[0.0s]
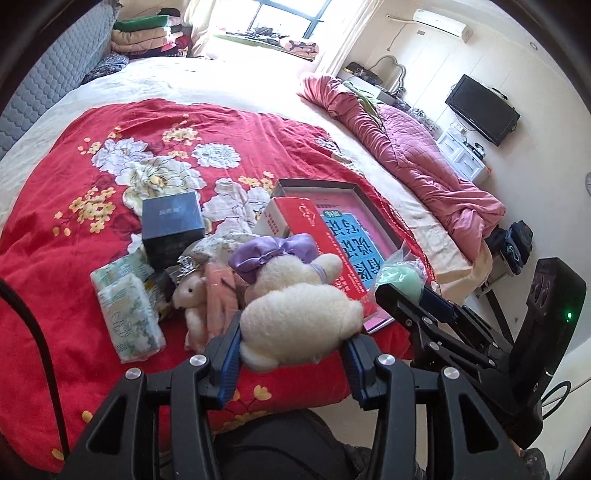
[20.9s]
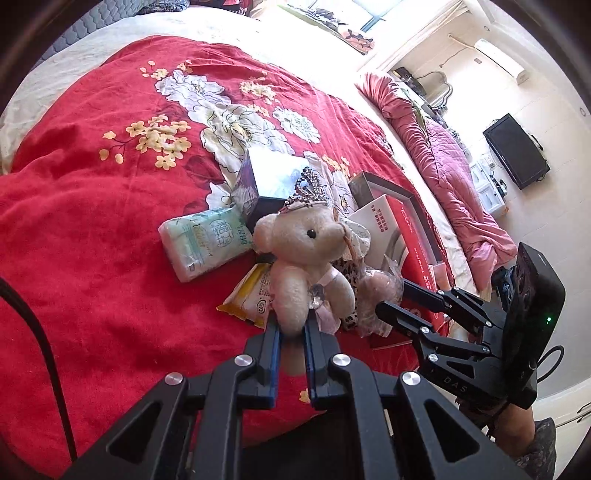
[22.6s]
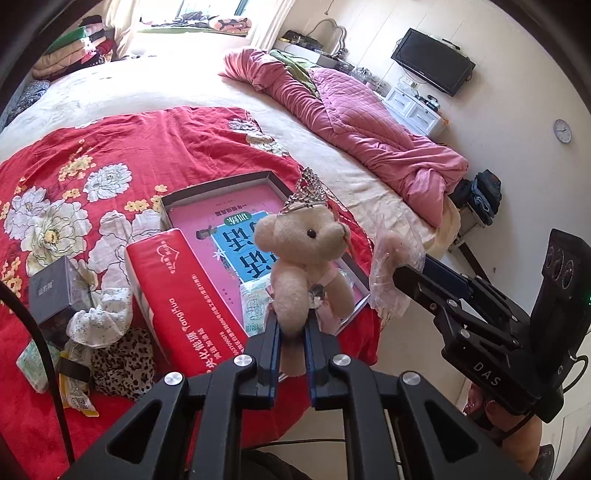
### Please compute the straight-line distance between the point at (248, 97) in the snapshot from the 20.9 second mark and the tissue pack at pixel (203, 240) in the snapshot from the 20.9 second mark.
That's roughly 341 mm.

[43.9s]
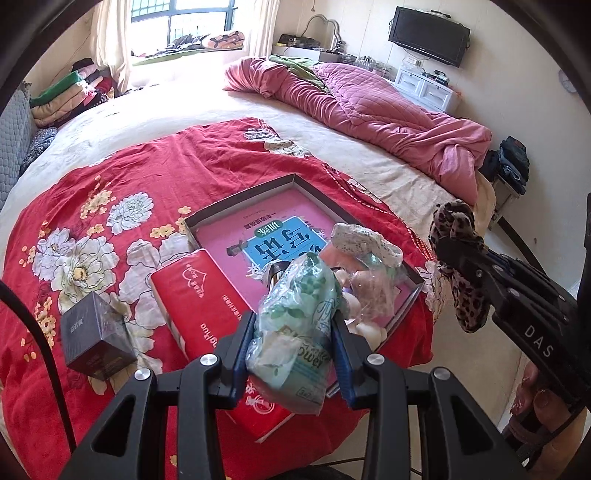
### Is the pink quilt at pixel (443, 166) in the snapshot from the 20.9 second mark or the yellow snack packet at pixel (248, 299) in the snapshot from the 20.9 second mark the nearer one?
The nearer one is the yellow snack packet.

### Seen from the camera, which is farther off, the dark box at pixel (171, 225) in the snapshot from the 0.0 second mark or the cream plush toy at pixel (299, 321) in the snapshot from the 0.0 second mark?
The dark box is further away.

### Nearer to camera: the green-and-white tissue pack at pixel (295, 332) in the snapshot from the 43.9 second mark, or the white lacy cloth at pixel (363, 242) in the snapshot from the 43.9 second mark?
Pretty sure it's the green-and-white tissue pack.

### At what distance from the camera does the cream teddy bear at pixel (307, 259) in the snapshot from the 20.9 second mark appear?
The camera is 126 mm from the cream teddy bear at pixel (307, 259) in the snapshot from the 20.9 second mark.

